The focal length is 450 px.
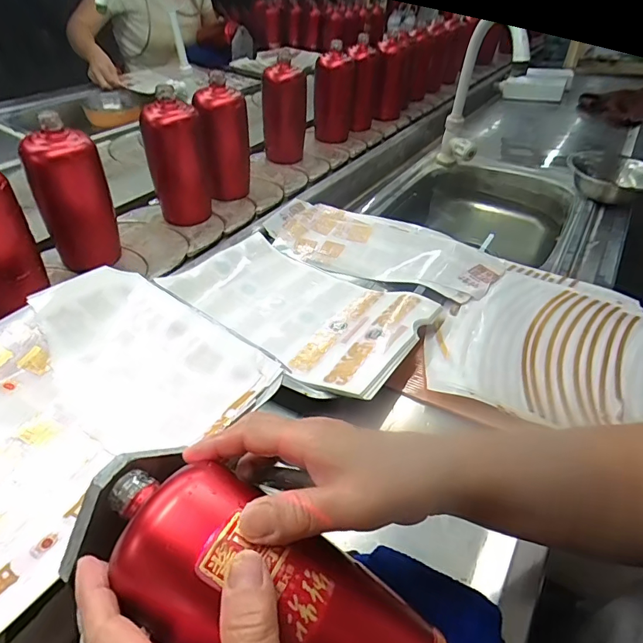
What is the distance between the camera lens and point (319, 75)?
3.162 feet

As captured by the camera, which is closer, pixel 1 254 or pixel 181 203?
pixel 1 254

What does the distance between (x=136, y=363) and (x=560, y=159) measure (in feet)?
3.12

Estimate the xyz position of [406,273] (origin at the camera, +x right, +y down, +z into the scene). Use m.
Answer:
(0.114, -0.065, 0.602)

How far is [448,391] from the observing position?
441 millimetres

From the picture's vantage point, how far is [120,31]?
1740 mm

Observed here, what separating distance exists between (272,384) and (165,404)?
96 millimetres

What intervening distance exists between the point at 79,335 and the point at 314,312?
26.0 centimetres

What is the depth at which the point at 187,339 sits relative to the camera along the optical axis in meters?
0.44

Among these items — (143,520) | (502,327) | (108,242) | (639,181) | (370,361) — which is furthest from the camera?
(639,181)

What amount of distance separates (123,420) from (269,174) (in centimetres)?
62.5

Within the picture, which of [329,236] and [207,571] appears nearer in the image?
[207,571]

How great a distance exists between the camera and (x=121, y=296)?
1.628 feet

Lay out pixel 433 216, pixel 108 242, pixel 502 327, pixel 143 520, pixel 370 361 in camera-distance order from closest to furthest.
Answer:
pixel 143 520 → pixel 370 361 → pixel 502 327 → pixel 108 242 → pixel 433 216

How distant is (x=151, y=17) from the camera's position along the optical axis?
161.9 cm

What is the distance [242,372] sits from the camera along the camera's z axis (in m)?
0.40

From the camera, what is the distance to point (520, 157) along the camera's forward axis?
1060 millimetres

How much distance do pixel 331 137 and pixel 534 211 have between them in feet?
1.65

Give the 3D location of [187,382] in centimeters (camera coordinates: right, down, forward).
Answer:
(-12.2, 5.6, 40.7)

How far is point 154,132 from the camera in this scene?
629mm

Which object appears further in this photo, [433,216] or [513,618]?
[433,216]

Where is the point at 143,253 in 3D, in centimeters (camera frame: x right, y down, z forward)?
(-25.6, -9.8, 64.2)

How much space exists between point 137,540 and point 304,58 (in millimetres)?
2029
